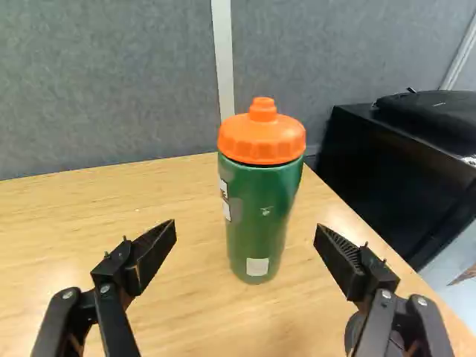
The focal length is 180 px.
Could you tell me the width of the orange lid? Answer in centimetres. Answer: 6.1 cm
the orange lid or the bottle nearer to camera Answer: The orange lid
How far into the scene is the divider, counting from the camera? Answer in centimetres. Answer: 38.2 cm
